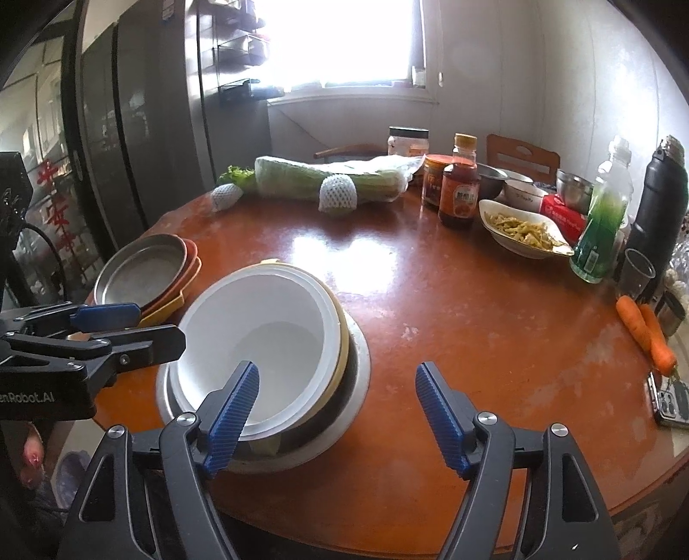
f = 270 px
Depth of the surface at (x=287, y=480) from the viewer? Give it in cm. A rough figure will do. Just the number.
14
How far from the camera would you say the surface at (x=274, y=189) is? Give it in cm. A rough figure will do. Just the number.
48
Which is further off, the surface at (x=178, y=279) or the surface at (x=438, y=88)?
surface at (x=438, y=88)
From where the camera stands, is the surface at (x=418, y=91) or the surface at (x=225, y=352) closer?
surface at (x=225, y=352)
How long would a straight line from the surface at (x=178, y=279) to the surface at (x=287, y=480) be? Give it in cm. A rough figure will do. Just the number.
22
The surface at (x=431, y=152) — depth? Give it in cm. A rough figure will do. Just the number.
122
Give the 3D distance separating the surface at (x=225, y=352) and the surface at (x=274, y=189). Give it in cm. A rough figure will do. Just the number.
40
